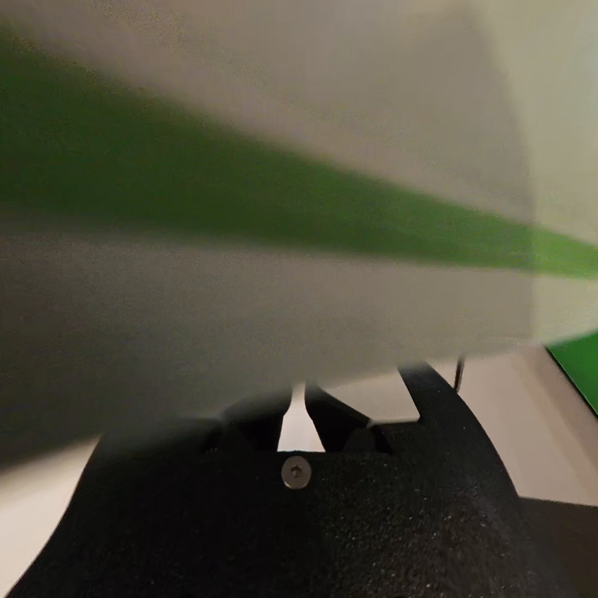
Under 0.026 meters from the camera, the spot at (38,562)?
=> No.
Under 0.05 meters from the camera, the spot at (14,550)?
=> No.
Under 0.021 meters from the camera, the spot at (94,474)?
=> No.
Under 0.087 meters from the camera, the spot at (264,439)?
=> No.
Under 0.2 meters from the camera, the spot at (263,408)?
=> Yes.
